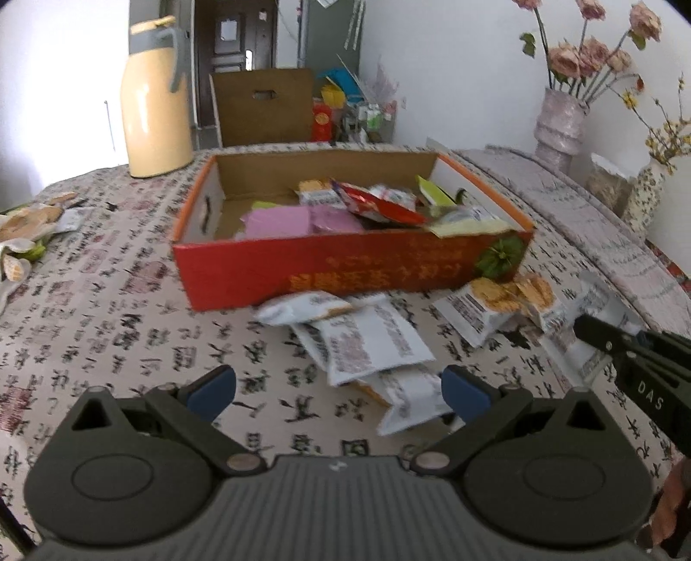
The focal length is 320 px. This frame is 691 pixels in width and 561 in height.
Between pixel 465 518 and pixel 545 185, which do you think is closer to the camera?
pixel 465 518

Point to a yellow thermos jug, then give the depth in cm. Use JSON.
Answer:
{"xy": [152, 104], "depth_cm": 43.2}

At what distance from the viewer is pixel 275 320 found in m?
0.214

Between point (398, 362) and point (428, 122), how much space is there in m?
1.662

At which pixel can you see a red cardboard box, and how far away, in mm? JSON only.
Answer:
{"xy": [345, 267], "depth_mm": 255}

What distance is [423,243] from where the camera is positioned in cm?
25.3

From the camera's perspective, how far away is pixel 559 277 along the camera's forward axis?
334 millimetres

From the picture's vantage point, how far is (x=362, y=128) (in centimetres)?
193.1

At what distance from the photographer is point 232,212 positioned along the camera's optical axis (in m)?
0.393

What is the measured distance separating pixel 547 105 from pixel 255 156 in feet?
2.256

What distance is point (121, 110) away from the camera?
0.431 m

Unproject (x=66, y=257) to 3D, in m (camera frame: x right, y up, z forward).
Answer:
(-0.355, 0.040, 0.307)

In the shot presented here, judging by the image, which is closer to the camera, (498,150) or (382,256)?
(382,256)

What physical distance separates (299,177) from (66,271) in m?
0.334

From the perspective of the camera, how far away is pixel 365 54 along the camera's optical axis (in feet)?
7.501

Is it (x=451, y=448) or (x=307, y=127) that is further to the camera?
(x=307, y=127)

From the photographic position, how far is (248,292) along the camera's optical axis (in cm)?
25.4

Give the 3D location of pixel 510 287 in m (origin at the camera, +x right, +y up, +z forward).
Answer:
(0.164, 0.001, 0.280)

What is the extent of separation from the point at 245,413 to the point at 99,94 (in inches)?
117.39
